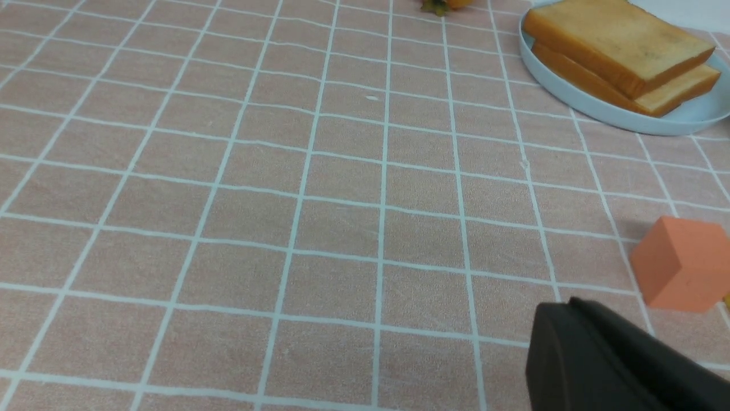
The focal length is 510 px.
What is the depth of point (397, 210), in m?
0.304
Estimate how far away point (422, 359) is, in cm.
24.2
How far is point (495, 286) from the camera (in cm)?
27.7
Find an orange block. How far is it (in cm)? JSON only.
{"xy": [681, 263], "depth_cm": 26.1}
